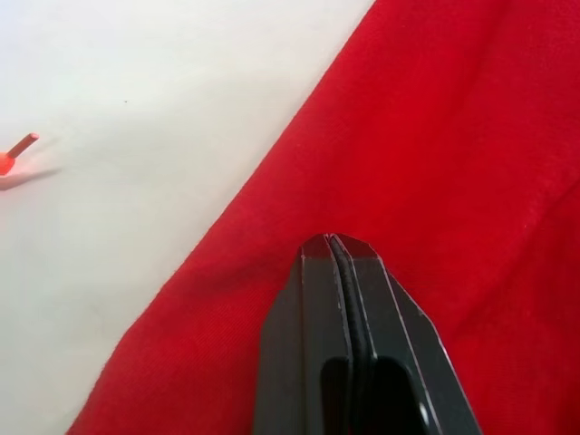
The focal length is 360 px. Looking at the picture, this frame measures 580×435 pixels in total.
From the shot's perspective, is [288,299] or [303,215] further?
[303,215]

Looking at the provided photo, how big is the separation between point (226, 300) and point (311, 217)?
0.102ft

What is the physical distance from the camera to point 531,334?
81mm

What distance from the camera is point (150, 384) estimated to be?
0.076 m

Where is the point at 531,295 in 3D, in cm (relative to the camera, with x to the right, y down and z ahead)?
(5.8, 1.9, 8.5)

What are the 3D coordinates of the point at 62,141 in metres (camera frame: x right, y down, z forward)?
(-0.072, -0.024, 0.112)

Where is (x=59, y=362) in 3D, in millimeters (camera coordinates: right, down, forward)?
(-54, 34, 83)

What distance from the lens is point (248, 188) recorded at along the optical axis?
0.100 meters

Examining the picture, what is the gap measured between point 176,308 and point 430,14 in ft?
0.394

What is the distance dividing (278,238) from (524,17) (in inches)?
4.25

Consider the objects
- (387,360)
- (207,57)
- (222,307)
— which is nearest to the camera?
(387,360)

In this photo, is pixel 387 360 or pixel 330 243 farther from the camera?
pixel 330 243

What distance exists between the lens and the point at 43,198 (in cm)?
10.4

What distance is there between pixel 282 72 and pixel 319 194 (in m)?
0.044

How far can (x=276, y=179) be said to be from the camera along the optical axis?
0.100 m

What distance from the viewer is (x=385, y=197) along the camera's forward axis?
0.328ft

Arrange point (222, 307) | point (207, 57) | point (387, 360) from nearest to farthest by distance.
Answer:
1. point (387, 360)
2. point (222, 307)
3. point (207, 57)

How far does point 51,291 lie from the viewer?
9.2cm

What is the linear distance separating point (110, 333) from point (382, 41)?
0.117 m

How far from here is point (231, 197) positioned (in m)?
0.098

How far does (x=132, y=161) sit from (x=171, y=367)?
62mm

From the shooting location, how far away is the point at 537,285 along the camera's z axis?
86 mm
